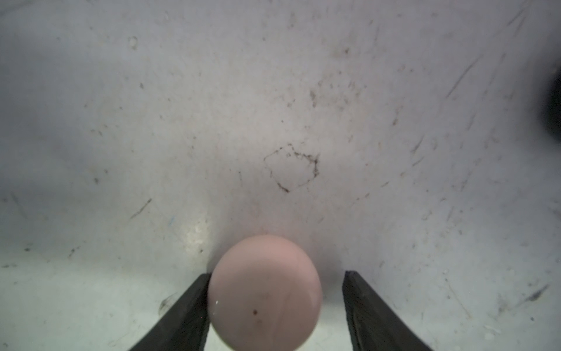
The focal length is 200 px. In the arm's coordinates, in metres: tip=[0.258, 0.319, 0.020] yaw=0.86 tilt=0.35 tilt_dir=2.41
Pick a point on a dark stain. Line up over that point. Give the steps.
Dark stain: at (149, 201)
Spot straight below the gripper: (278, 283)
Offset right in the picture ≈ -0.060 m
Offset up in the picture ≈ 0.038 m
Picture right, in the arm's axes = (cos(yaw), sin(yaw)) = (cos(0.86), sin(0.86)) = (0.652, 0.758)
Picture up, in the arm's axes = (-sin(yaw), cos(yaw)) = (-0.758, 0.652)
Move = offset right × picture right + offset up × picture up = -0.060 × (0.652, 0.758) + 0.038 × (-0.758, 0.652) = (-0.068, -0.021) m
Target = tip + move = (0.258, 0.319) + (-0.068, -0.021) = (0.190, 0.298) m
Length of the move = √((-0.068)² + (-0.021)²) = 0.071 m
Lined up already (within 0.02 m)? 0.071 ≥ 0.02, so no
